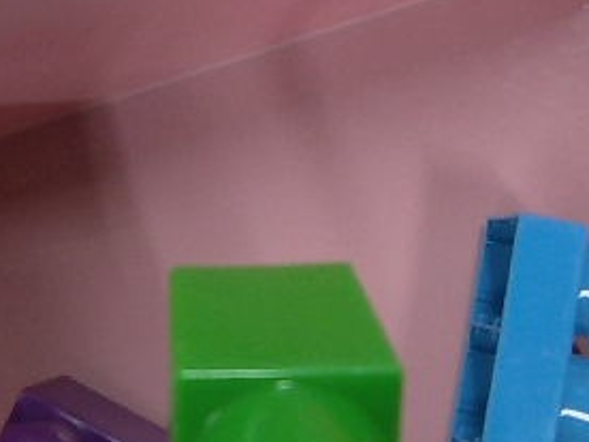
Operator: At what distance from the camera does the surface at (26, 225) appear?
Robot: 12.3 in
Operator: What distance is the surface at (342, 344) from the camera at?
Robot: 5.1 in
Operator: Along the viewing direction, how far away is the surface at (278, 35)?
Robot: 12.0 in
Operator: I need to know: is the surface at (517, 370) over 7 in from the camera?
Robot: Yes
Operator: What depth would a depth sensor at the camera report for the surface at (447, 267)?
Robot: 12.0 in
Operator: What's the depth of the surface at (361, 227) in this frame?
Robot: 12.1 in
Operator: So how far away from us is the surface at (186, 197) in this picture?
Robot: 12.2 in
